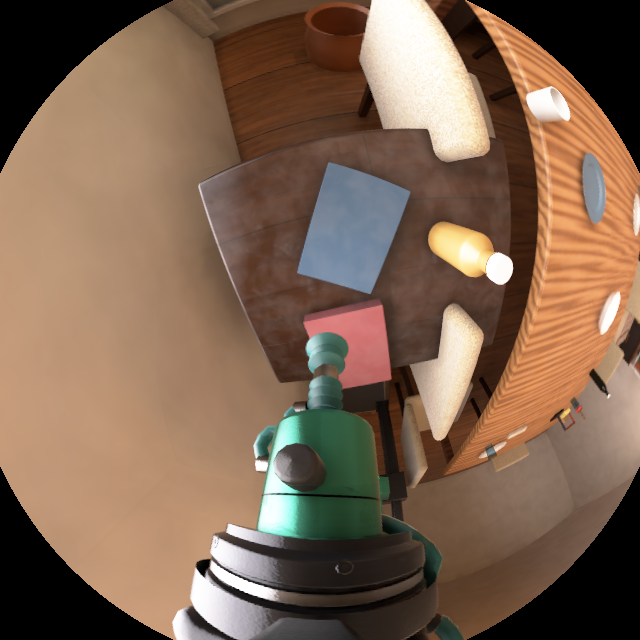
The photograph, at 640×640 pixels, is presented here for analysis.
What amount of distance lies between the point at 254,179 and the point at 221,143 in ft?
2.44

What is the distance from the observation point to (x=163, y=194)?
38.3 cm

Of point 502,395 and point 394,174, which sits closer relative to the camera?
point 394,174

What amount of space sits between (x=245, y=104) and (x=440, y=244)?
1.26 m

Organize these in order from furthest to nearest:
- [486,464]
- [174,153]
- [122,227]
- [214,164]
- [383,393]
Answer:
[486,464] → [383,393] → [214,164] → [174,153] → [122,227]

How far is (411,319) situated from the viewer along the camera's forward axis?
17.34 inches

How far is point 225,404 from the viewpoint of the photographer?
1.828ft

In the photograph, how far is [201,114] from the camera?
1.560ft

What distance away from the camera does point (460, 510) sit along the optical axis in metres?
2.81

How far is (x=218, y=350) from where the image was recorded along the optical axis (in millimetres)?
585

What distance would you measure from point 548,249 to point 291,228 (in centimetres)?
69.6

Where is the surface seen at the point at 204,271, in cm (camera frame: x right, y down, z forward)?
(-35.1, -14.7, 56.8)

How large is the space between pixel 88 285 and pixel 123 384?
7.41 inches

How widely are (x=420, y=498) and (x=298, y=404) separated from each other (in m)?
6.14

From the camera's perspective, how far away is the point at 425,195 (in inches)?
11.88

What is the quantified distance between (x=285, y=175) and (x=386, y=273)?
0.853ft

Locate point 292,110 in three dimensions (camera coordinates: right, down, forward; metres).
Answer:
(-0.142, -1.080, 0.705)

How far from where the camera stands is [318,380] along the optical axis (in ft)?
0.31

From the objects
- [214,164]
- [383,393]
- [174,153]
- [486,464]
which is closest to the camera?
[174,153]

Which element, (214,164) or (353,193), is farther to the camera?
(214,164)

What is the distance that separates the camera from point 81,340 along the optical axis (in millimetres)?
182

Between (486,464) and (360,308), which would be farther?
(486,464)

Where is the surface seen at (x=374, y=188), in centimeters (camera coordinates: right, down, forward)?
(8.6, -20.7, 28.2)
